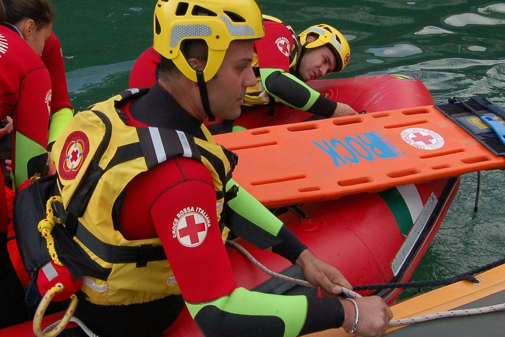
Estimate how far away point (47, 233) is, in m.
1.883
